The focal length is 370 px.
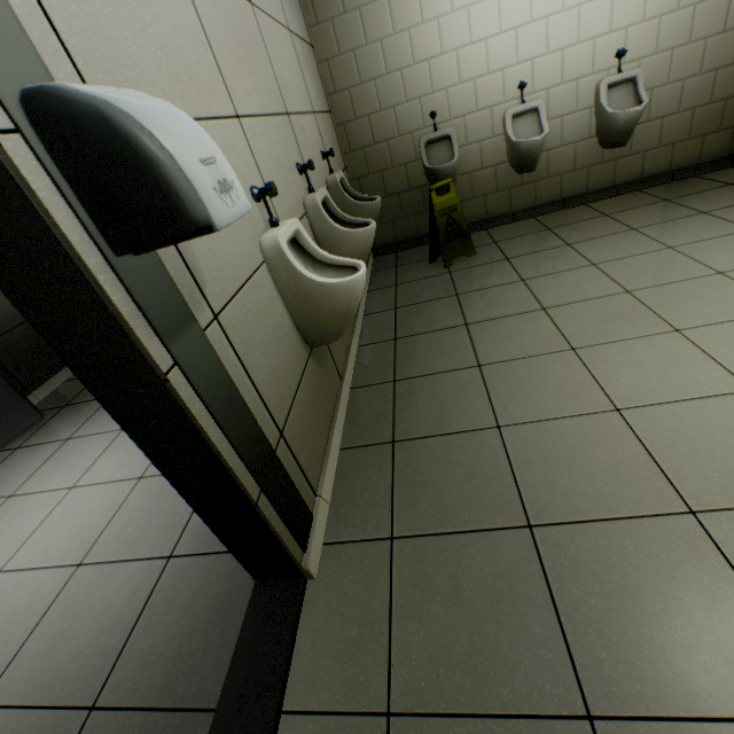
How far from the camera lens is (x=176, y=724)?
3.63ft

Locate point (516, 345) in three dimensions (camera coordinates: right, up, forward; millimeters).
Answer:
(887, 126, 2174)

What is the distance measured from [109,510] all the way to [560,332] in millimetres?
2715

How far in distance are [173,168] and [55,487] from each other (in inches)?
98.9

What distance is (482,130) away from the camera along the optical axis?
11.6 feet

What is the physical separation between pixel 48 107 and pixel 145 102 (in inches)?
6.3

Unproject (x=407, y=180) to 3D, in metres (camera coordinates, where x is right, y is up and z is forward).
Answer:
(0.43, 1.95, 3.84)

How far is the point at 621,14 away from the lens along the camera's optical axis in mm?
3027

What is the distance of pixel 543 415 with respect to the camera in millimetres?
1688

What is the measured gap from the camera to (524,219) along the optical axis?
396 cm

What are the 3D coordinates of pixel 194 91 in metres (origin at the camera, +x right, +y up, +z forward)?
(-0.56, 0.90, 1.20)

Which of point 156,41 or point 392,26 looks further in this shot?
point 392,26

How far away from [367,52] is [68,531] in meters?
4.22

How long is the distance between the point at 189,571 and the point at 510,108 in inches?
167

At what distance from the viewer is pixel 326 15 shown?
124 inches

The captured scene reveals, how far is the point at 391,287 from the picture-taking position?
3.44 meters

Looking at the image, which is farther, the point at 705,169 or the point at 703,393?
the point at 705,169

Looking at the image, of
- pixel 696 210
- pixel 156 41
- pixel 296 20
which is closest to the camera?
pixel 156 41

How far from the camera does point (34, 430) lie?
303cm

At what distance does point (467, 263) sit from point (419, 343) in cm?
135

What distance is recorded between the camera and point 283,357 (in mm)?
1482

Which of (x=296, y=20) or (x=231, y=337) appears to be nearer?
(x=231, y=337)

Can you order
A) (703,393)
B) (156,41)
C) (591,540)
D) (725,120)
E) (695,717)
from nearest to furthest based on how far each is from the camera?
1. (695,717)
2. (156,41)
3. (591,540)
4. (703,393)
5. (725,120)
